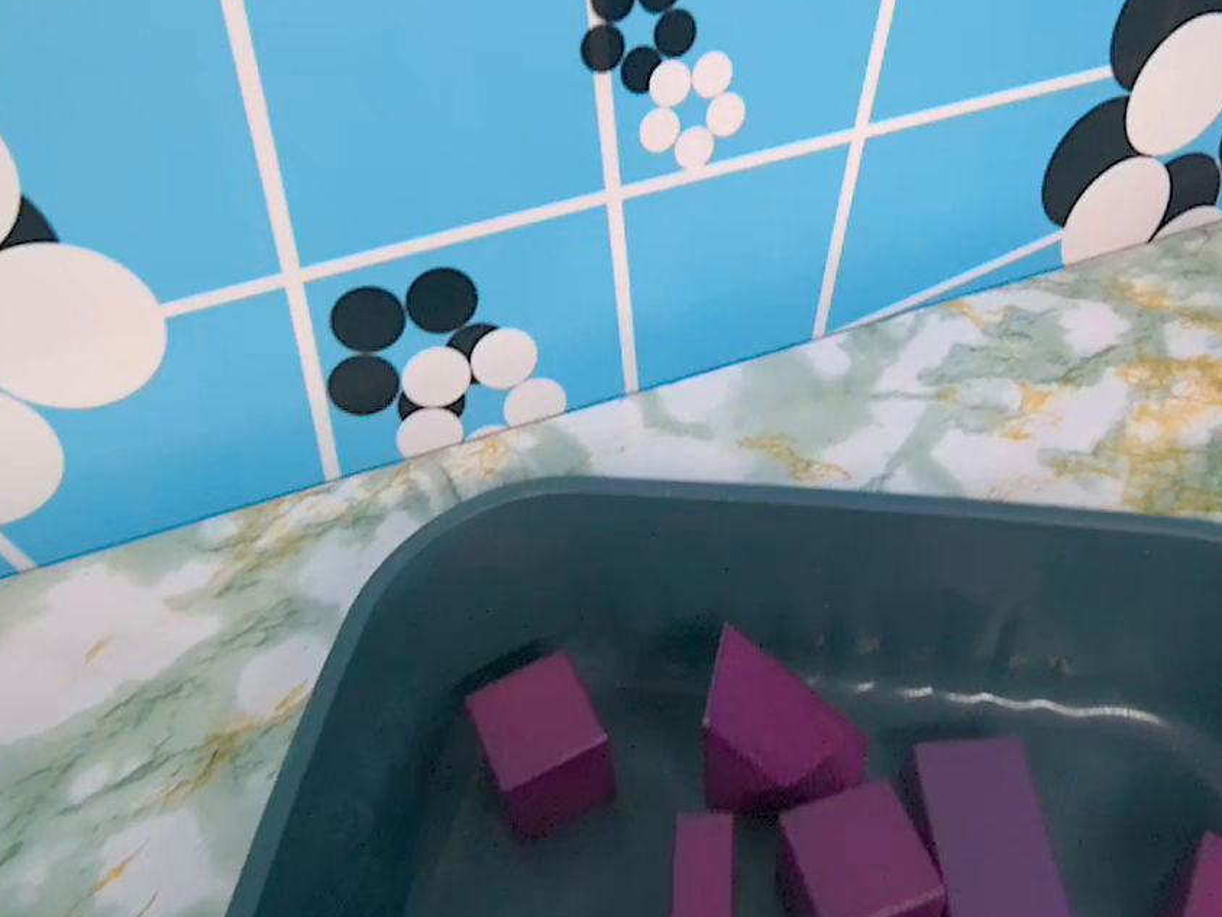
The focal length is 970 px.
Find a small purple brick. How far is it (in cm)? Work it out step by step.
Location: (542, 735)
Edge pixels: (511, 674), (574, 814)
Apparent span = √((574 − 511)² + (814 − 674)²) = 154 px
Actual span ≈ 3.8 cm
Distance = focal length × actual span ÷ apparent span = 970 × 3.8 ÷ 154 = 23.9 cm
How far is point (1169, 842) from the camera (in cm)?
24.9
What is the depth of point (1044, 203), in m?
0.415
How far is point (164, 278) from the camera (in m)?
0.297
